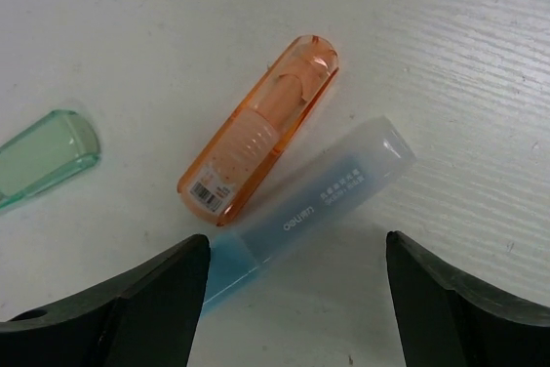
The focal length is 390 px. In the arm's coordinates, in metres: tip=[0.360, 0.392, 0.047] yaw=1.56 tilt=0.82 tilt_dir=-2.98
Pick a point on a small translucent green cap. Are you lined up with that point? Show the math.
Small translucent green cap: pixel (58, 147)
Where the gripper would land if lowered vertically: (301, 238)
Offset right in the image ~ -0.101 m
Offset up in the image ~ 0.038 m
Image right, in the arm's axes = (cos(yaw), sin(yaw)) = (cos(1.56), sin(1.56)) = (0.011, 1.000)
Image up, in the arm's axes = (-sin(yaw), cos(yaw)) = (-1.000, 0.011)
Move = offset right * image right + offset up * image up = -0.101 * (0.011, 1.000) + 0.038 * (-1.000, 0.011) = (-0.039, -0.101) m
New position = tip + move = (0.360, 0.392) + (-0.039, -0.101) = (0.321, 0.291) m
Distance to move = sqrt((-0.039)**2 + (-0.101)**2) = 0.108 m
Lined up (within 0.02 m)? 0.108 >= 0.02, so no
